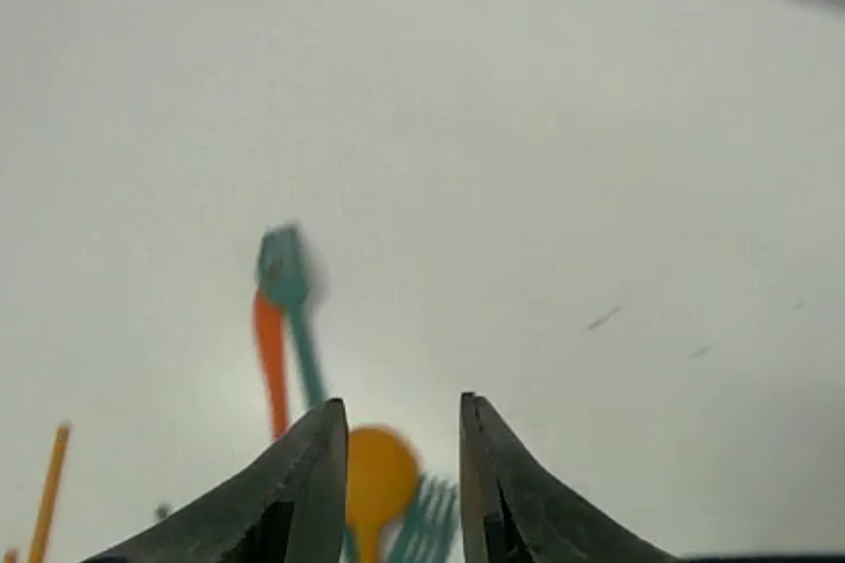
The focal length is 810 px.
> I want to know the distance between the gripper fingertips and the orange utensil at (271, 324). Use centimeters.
Around 24.0 centimetres
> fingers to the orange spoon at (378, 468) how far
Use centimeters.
Around 19.5 centimetres
